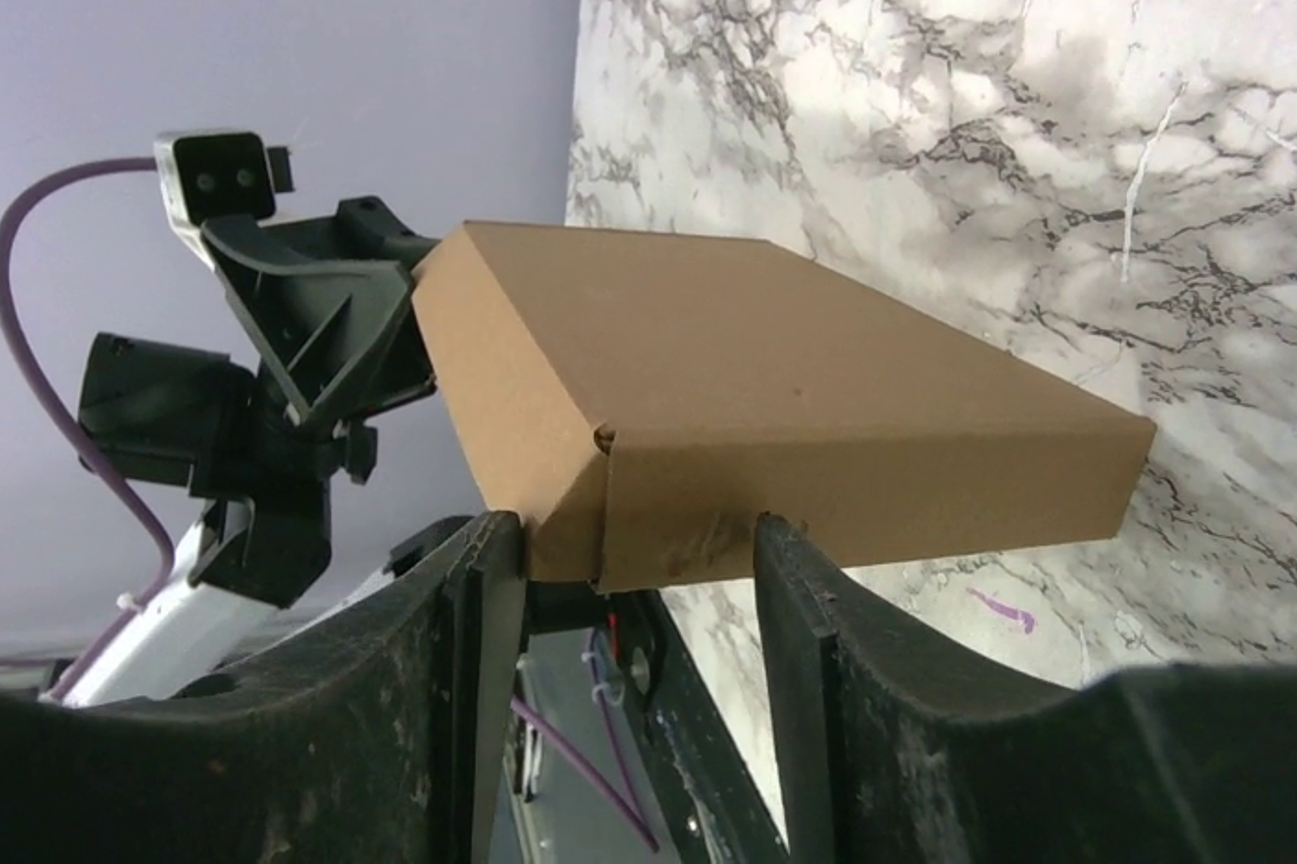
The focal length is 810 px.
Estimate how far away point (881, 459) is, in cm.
15.6
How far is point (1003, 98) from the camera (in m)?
0.219
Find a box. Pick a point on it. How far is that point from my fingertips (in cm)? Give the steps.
Where the fingertips would meet: at (640, 526), depth ≈ 14.9 cm
Box: at (694, 387), depth ≈ 16.0 cm
Forward = object depth - fingertip depth = 16.0 - 14.9 = 1.1 cm
Right of the fingertips ≈ 1.0 cm
Down from the fingertips ≈ -2.6 cm
Distance = sqrt(forward^2 + right^2 + down^2) = sqrt(1.1^2 + 1.0^2 + (-2.6)^2) = 3.0 cm
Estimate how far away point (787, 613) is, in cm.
10.1
